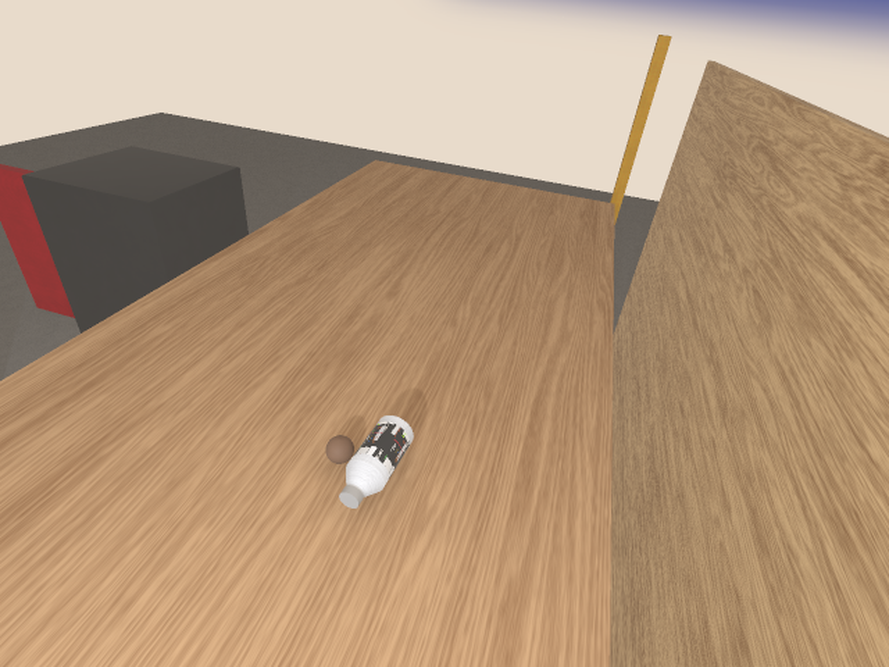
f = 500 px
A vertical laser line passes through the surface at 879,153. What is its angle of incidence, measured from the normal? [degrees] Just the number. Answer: 90
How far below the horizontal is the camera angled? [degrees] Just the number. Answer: 34
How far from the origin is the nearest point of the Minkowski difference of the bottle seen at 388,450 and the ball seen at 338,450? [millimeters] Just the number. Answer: 11
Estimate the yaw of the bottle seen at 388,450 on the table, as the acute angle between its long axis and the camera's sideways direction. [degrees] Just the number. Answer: 69
